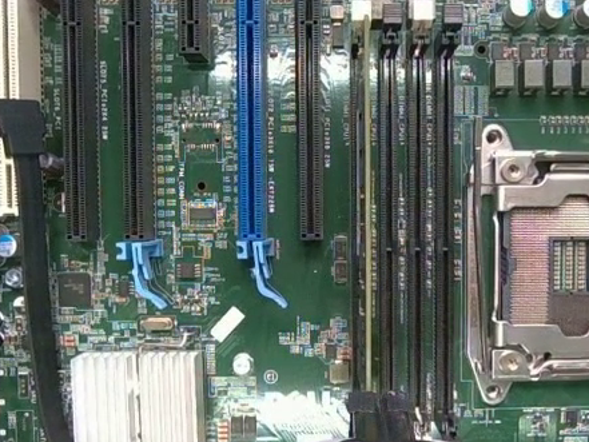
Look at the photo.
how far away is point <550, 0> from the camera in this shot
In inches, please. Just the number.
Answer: 7.1
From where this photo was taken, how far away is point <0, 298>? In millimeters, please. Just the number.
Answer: 203
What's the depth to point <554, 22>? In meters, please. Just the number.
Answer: 0.182
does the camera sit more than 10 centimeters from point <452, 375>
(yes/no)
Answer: Yes.
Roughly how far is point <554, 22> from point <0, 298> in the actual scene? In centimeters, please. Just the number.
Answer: 22.7
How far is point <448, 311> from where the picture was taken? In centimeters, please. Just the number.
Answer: 18.8
